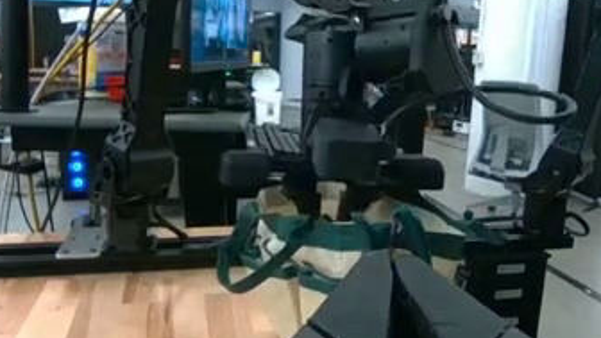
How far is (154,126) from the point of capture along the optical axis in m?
0.681

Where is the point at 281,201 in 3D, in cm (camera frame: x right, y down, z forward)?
(-1.5, 2.7, 48.1)

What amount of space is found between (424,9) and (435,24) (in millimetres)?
13

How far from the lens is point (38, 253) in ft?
2.468

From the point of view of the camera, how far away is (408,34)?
43.1 cm

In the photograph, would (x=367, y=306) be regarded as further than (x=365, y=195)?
No

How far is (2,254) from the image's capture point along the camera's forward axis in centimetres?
73.4

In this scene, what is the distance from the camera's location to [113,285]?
670 mm

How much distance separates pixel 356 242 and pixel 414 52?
14.6cm

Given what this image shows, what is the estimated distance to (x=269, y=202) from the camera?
486 millimetres

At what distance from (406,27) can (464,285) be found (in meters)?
0.527

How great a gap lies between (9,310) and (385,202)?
40.2 cm

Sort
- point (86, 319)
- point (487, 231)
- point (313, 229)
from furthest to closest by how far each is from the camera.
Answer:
point (487, 231), point (86, 319), point (313, 229)

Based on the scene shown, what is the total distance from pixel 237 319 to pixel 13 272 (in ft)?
0.955

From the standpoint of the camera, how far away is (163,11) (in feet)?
2.106

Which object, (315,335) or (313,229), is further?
(313,229)

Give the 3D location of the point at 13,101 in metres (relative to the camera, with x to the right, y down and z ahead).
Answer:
(-0.529, -0.125, 1.103)

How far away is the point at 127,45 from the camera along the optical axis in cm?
66.3

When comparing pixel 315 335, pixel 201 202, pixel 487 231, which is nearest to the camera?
pixel 315 335

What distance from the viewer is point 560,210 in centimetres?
86.0

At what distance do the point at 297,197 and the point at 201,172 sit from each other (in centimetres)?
68.4

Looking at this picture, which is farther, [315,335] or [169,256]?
[169,256]

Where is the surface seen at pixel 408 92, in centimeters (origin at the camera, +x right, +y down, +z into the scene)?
(8.5, -6.0, 44.9)
